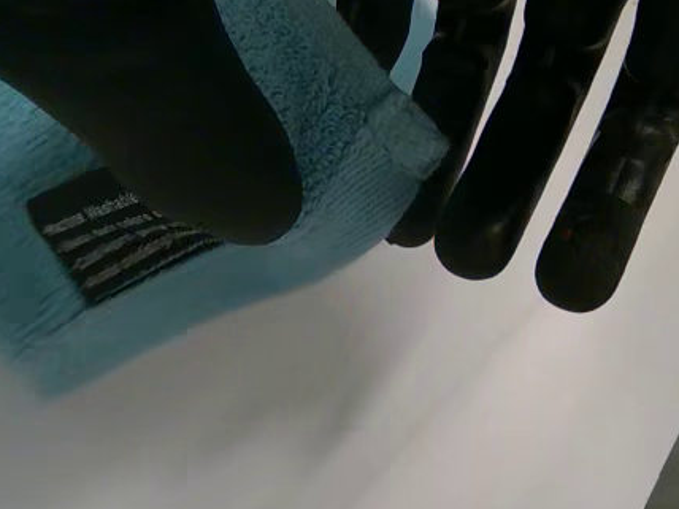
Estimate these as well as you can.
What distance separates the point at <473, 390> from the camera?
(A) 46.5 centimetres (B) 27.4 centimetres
B
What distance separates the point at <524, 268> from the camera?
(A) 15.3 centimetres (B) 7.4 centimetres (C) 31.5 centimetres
C
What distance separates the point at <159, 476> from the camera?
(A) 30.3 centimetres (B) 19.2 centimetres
B
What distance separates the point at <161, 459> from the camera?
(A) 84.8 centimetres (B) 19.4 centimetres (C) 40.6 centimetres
B
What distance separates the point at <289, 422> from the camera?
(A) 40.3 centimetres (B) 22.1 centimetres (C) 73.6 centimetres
B
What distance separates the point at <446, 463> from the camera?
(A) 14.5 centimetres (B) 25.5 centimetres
B
